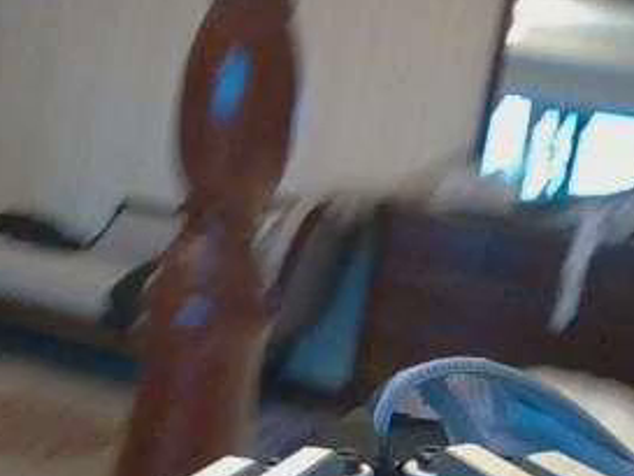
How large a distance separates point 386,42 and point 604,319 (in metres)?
1.404

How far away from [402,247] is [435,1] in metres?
1.075

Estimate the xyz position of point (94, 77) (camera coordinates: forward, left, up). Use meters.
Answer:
(3.991, 0.973, 0.701)

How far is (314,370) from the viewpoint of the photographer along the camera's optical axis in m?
3.739

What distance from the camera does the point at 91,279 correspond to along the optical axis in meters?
3.233

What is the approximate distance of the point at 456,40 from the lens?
11.732ft

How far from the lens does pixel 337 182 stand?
371.1 cm

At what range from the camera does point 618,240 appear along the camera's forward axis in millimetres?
3014

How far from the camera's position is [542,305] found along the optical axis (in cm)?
303.5

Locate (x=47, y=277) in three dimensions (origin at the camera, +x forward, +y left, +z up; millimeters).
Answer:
(3255, 956, -139)

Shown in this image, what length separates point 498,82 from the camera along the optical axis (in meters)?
3.481

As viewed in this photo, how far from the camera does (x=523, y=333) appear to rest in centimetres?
305.4

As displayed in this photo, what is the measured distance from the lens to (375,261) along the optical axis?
318.5 cm

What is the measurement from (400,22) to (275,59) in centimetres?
315.1

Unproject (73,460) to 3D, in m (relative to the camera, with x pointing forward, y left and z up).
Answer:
(2.569, 0.682, -0.623)

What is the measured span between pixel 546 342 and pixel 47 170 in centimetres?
229.6

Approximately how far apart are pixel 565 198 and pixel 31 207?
2.330m
